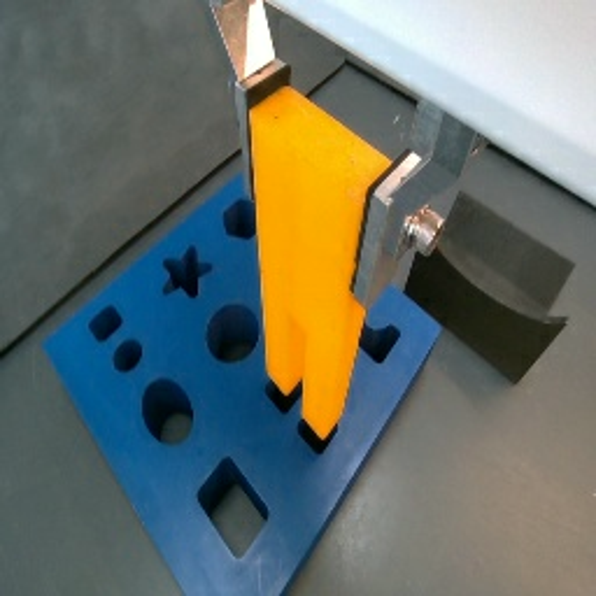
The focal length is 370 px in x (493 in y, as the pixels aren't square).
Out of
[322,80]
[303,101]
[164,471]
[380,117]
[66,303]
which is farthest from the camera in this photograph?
[322,80]

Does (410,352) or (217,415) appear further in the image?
(410,352)

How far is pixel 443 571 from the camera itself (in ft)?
0.843

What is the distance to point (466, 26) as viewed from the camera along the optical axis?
6.8cm

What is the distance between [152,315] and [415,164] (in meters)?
0.244

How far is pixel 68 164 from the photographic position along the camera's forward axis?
14.12 inches

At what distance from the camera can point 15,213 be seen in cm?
33.5

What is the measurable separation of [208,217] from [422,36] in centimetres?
29.1

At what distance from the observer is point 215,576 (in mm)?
214

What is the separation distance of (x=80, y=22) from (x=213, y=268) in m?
0.240

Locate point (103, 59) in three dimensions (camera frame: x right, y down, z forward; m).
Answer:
(-0.194, -0.187, 0.373)

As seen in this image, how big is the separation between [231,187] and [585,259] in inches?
14.97

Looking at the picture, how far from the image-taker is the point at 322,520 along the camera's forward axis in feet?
0.748

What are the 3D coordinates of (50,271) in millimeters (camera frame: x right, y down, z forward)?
(-235, -22, 353)

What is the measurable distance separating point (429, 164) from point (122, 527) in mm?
283

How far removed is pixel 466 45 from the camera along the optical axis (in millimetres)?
68

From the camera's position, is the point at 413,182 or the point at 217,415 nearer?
the point at 413,182

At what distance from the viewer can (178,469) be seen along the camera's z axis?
0.242 meters

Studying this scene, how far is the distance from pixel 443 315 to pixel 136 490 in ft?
0.924

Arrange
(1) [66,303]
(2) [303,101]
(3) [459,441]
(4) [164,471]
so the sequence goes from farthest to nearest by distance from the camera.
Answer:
(1) [66,303] → (3) [459,441] → (4) [164,471] → (2) [303,101]

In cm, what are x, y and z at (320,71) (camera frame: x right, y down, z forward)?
(4.3, -25.4, 53.5)

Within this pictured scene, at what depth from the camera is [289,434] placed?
0.253 metres

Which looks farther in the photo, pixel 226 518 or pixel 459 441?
pixel 459 441
